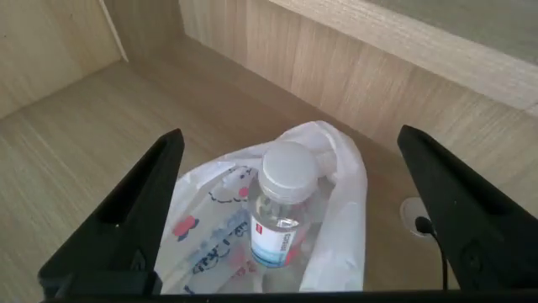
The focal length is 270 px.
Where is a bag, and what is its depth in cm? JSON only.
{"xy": [204, 241], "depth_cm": 32.2}
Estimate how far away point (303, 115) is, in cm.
45.8
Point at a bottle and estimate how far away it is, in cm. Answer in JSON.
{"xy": [284, 188], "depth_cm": 18.6}
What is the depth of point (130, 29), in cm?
51.1
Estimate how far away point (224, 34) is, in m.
0.505
